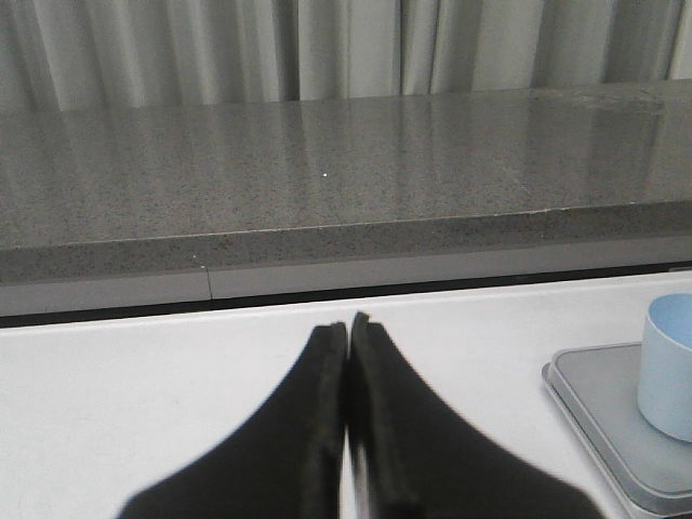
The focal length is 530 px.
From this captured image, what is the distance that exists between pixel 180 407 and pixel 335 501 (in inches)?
16.68

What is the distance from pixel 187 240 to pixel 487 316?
0.322m

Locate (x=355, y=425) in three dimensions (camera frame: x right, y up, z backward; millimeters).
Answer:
(2, -35, -98)

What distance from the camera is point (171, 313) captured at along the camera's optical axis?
584mm

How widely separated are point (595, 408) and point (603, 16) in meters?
0.992

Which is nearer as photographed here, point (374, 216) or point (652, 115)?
point (374, 216)

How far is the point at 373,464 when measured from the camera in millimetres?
75

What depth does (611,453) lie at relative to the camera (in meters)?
0.363

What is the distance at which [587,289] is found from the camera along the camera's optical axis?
1.982 feet

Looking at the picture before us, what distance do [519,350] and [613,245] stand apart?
19.7cm

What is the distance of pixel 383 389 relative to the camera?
0.086m

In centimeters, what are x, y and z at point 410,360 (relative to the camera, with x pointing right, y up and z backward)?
(6.0, -11.9, -50.5)

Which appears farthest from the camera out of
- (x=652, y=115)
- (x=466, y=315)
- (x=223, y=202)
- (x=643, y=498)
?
(x=652, y=115)

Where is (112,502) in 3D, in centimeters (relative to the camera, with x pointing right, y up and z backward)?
(-16.6, -18.9, -38.0)

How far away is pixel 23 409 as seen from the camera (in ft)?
1.511

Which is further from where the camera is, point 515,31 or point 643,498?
point 515,31

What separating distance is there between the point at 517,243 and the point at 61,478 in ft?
1.560

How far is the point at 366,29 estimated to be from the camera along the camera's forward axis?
107.0cm

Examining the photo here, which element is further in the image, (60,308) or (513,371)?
(60,308)

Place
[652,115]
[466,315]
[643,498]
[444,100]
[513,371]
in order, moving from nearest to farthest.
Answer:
[643,498] < [513,371] < [466,315] < [652,115] < [444,100]

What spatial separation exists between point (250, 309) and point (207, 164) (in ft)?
0.848

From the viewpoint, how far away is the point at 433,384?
1.556 feet

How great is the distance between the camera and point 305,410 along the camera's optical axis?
0.079 m
